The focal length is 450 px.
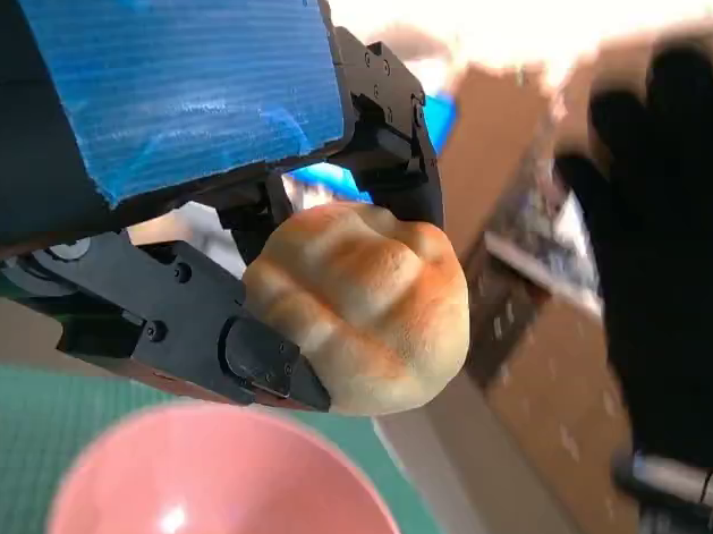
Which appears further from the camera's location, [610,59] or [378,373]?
[610,59]

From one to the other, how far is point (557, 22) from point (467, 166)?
1.246 metres

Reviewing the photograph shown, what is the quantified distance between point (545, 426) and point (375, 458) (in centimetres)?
200.4

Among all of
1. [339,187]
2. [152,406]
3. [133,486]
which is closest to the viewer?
[133,486]

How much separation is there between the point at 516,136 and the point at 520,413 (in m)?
2.067

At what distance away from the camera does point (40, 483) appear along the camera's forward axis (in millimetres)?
302

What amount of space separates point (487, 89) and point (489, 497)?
2864 millimetres

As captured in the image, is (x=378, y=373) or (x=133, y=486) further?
(x=133, y=486)

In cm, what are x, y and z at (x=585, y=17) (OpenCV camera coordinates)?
(170.1, -185.3, 328.8)

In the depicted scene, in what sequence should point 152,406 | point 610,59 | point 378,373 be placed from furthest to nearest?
point 610,59
point 152,406
point 378,373

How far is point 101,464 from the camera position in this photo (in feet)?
0.786

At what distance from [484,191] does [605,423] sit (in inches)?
79.44

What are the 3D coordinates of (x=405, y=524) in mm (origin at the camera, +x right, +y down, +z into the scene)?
(49, 258, 440)

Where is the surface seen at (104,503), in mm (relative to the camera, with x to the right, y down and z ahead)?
(-141, 133, 245)

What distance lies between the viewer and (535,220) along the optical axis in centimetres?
312.7

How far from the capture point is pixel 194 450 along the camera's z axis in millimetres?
306

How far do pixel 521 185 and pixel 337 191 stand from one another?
8.071 feet

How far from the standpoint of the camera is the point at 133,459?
266 mm

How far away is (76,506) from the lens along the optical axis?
21.4 centimetres

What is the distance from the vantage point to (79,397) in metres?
0.388

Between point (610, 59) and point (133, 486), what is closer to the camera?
point (133, 486)

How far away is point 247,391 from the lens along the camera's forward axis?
0.103 metres

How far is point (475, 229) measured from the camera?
3531mm
